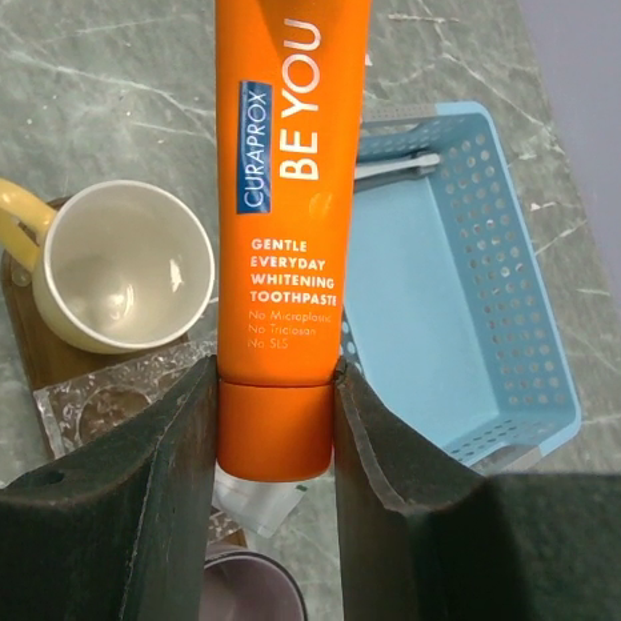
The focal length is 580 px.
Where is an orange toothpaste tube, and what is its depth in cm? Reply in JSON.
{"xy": [289, 21], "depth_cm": 13.6}
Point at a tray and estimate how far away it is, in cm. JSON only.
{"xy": [451, 335], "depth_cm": 54.5}
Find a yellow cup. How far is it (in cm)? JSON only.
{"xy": [116, 260], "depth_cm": 35.2}
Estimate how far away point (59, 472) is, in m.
0.075
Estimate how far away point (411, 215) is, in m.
0.545
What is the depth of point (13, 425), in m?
0.350
